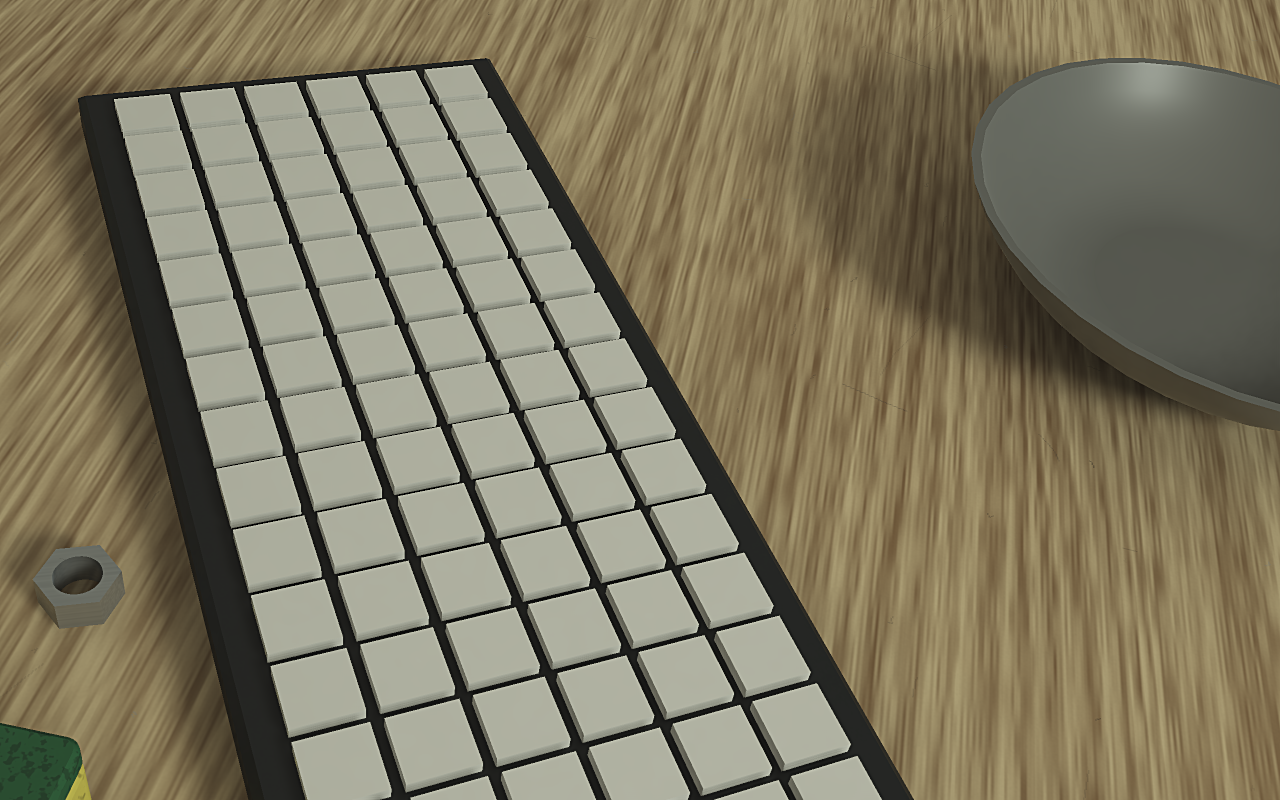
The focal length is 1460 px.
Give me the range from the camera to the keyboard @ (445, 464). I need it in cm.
35.1 cm
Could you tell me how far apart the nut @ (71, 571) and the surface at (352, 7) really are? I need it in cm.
26.1 cm
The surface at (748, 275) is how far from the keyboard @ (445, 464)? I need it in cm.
13.5 cm
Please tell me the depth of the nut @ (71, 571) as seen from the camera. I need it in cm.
33.0 cm
